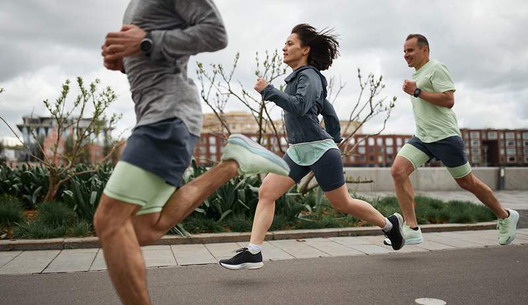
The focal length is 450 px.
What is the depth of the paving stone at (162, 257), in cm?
433.2
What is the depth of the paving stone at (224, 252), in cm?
477.0
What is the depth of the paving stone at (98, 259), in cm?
400.8
